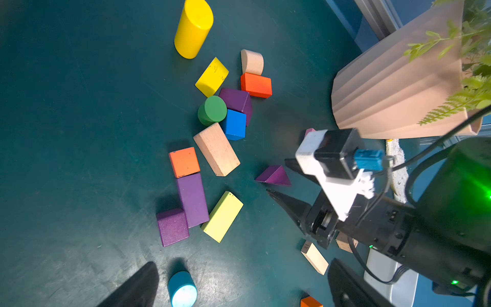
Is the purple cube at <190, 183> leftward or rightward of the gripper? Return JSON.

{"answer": "left"}

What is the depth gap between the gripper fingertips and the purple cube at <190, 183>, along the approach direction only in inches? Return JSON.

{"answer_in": 4.7}

